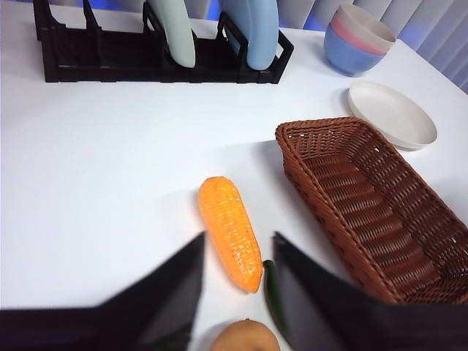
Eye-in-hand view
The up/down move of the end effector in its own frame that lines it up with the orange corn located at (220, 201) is 8.0 centimeters down.
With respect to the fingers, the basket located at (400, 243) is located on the right.
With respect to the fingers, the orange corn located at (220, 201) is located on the left.
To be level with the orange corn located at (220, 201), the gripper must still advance 21.3 centimeters.
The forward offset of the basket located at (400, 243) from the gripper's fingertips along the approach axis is 26.7 centimeters.
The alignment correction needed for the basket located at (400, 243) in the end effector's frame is 21.2 centimeters right and 16.5 centimeters down.
